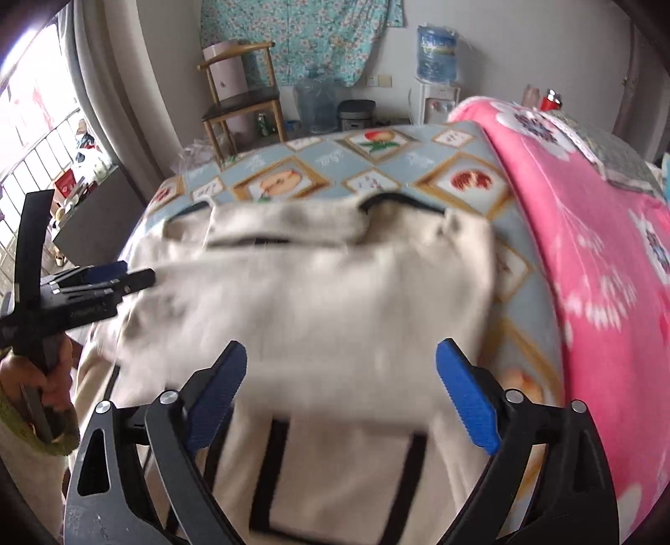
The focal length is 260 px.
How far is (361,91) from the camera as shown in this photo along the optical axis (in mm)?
1464

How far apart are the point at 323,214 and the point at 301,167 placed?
18.7cm

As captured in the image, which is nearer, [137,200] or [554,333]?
[554,333]

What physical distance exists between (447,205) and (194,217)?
385 mm

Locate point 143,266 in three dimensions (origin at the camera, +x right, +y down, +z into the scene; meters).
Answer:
(-0.289, -0.014, 0.299)

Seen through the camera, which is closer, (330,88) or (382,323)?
(382,323)

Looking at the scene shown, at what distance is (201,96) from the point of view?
4.388 ft

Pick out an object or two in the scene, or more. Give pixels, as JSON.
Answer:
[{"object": "pink flowered blanket", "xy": [586, 251]}]

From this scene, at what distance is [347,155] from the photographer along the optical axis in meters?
0.466

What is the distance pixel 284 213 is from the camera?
1.029 ft

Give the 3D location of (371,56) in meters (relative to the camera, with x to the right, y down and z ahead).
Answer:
(0.207, -1.460, 1.243)

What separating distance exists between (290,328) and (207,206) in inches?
11.21

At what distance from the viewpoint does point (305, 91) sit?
1.374 metres

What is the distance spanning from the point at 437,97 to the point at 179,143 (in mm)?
1719

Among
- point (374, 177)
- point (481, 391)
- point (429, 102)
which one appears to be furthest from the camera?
point (429, 102)

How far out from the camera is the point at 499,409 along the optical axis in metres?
0.063

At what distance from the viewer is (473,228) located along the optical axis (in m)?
0.282

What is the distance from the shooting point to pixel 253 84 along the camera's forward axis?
54.25 inches
